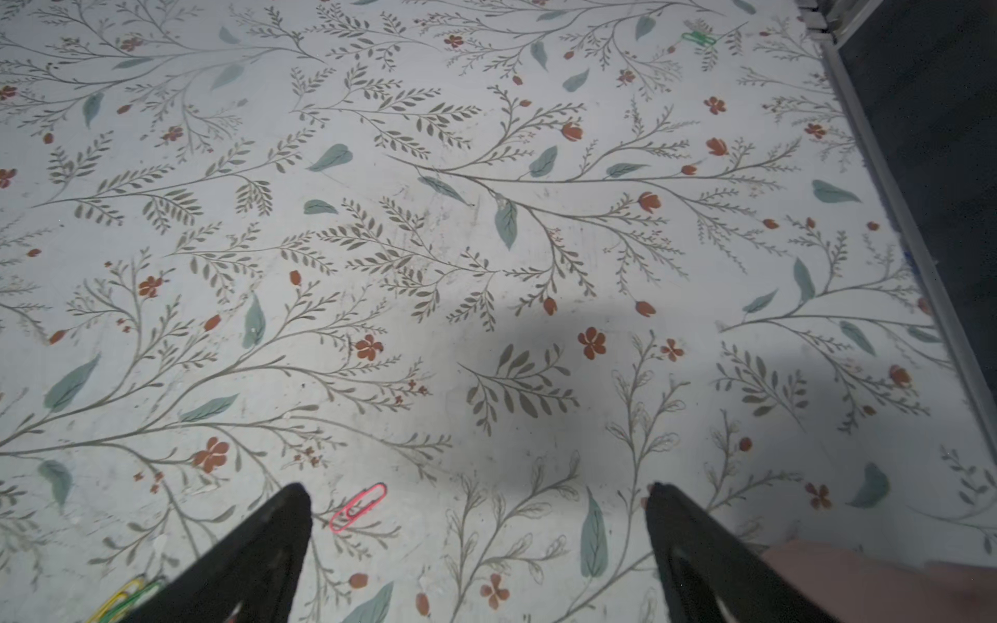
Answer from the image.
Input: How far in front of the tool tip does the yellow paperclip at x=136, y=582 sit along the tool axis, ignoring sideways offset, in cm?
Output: Still 2.5 centimeters.
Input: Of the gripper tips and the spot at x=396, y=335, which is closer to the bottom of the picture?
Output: The gripper tips are nearer the bottom of the picture than the spot at x=396, y=335.
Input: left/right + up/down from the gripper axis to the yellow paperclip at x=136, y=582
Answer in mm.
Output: You'd move 158 millimeters left and 88 millimeters down.
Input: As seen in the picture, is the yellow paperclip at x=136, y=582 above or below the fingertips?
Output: In the picture, the yellow paperclip at x=136, y=582 is below the fingertips.
